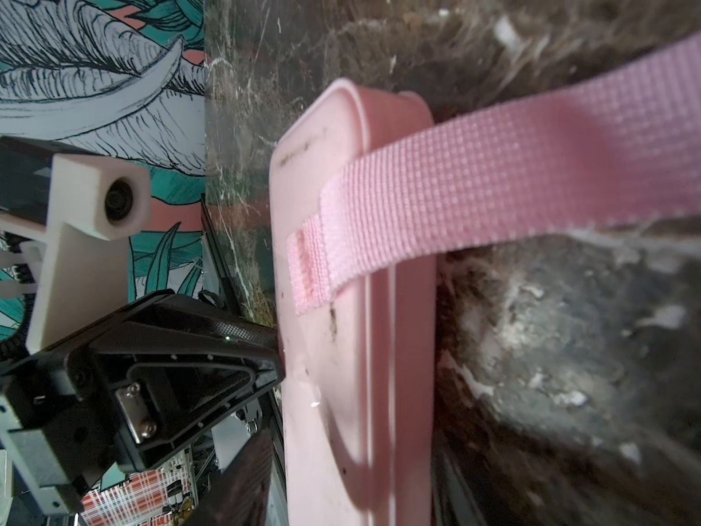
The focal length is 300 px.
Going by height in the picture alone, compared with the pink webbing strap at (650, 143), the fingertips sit lower.
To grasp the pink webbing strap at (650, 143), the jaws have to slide right.
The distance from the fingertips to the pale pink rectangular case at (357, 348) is 1.5in.
